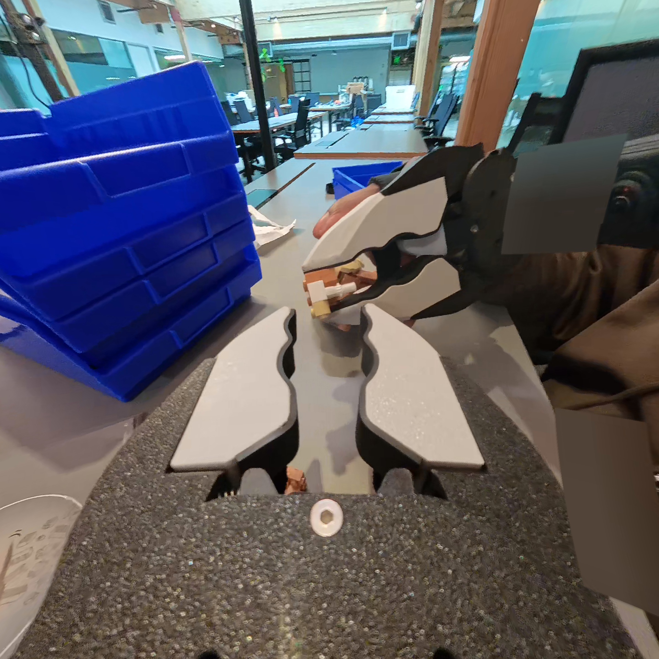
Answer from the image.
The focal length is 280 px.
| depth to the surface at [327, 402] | 24 cm. |
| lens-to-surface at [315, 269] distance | 15 cm. |
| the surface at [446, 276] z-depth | 17 cm. |
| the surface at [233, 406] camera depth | 8 cm. |
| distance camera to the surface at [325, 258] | 14 cm. |
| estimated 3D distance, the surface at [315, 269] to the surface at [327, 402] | 13 cm. |
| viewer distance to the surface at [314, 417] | 23 cm. |
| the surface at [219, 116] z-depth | 25 cm. |
